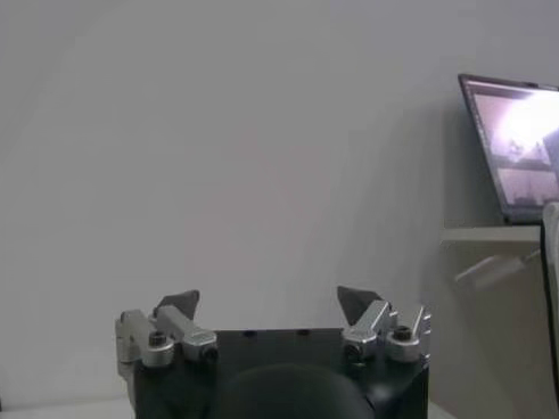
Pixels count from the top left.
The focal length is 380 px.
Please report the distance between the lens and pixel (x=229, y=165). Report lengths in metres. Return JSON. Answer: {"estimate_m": 0.555}
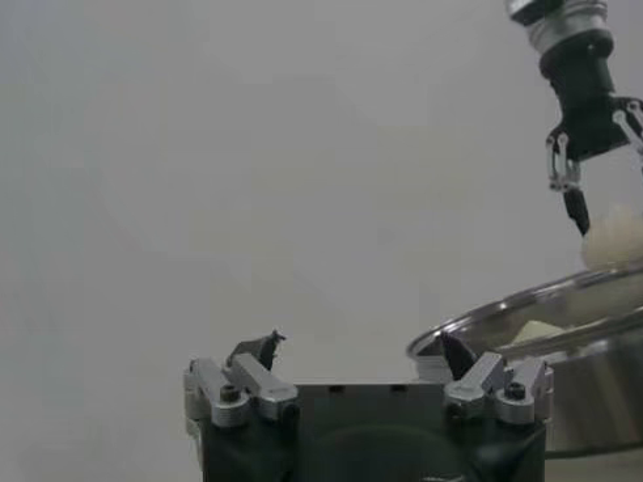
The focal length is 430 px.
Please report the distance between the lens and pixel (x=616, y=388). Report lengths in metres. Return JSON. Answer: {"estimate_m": 0.229}
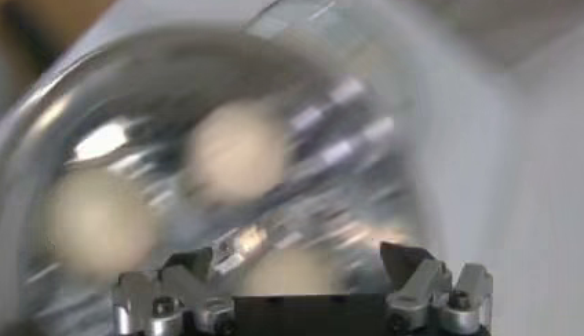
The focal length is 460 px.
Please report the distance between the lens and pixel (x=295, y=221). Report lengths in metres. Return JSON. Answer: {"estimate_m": 0.377}
